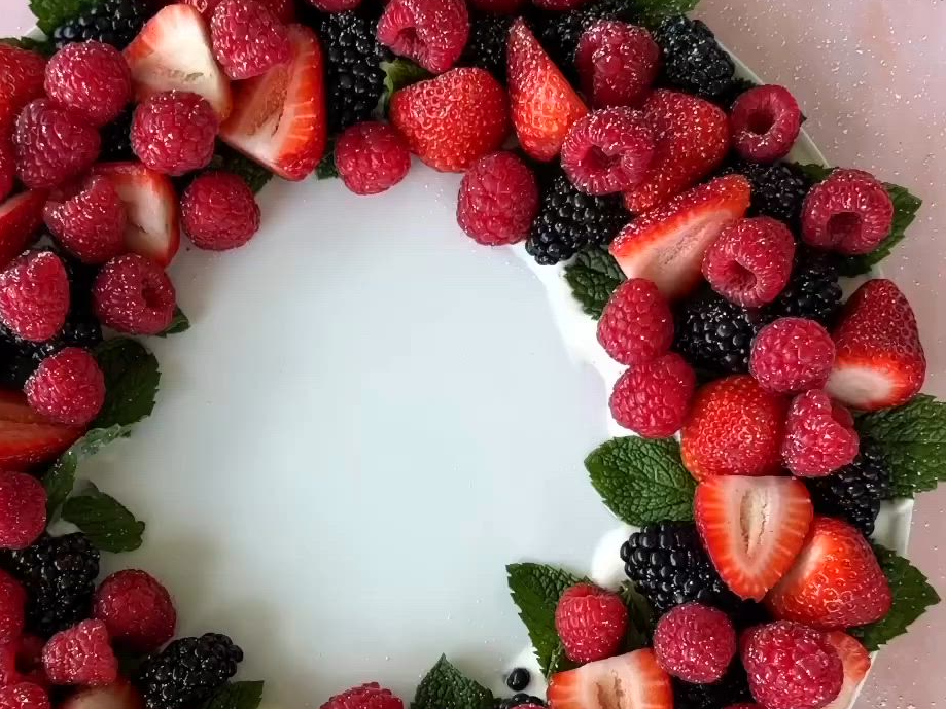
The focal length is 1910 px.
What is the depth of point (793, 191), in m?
0.462
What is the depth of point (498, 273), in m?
0.497
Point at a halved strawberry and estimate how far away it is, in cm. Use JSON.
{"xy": [284, 112], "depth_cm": 47.7}
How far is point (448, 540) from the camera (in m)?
0.496
